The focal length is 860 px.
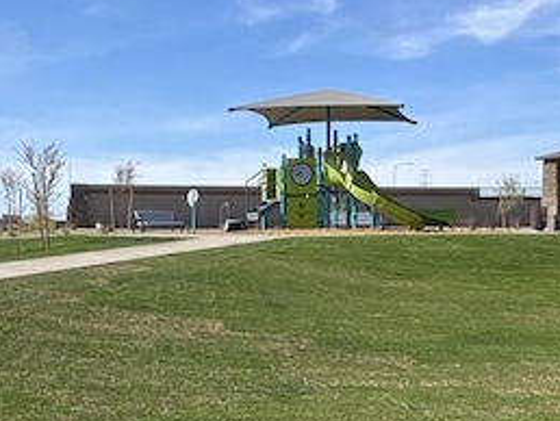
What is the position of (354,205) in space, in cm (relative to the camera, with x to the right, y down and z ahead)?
(296, -15, 3424)

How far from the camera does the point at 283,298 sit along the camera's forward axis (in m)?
13.9

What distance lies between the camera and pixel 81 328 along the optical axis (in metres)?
9.88

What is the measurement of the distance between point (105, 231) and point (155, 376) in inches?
1158

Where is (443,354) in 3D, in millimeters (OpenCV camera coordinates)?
(2071, 1838, 10747)

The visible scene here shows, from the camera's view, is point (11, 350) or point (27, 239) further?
point (27, 239)

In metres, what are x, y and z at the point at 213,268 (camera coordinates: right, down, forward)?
(-1.24, 1.09, 15.91)

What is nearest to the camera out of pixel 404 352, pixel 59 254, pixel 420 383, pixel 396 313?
pixel 420 383

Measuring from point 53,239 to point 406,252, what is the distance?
12000mm

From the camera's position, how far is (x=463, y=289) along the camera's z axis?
17.7m

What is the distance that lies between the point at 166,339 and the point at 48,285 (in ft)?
10.3

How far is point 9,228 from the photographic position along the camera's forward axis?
5217cm

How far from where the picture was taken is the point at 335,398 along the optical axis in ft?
27.0

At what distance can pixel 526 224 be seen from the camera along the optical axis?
57.3 metres

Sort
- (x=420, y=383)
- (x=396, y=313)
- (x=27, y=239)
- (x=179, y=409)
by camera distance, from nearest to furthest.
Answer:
(x=179, y=409) → (x=420, y=383) → (x=396, y=313) → (x=27, y=239)

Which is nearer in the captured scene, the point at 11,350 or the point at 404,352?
the point at 11,350

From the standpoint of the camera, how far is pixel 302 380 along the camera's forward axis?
8.85 meters

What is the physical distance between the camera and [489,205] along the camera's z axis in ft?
206

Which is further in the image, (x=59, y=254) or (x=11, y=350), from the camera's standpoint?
(x=59, y=254)

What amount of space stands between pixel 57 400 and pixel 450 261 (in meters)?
15.3

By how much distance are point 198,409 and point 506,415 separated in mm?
2853

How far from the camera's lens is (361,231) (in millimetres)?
29937

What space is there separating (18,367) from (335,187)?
2659 centimetres
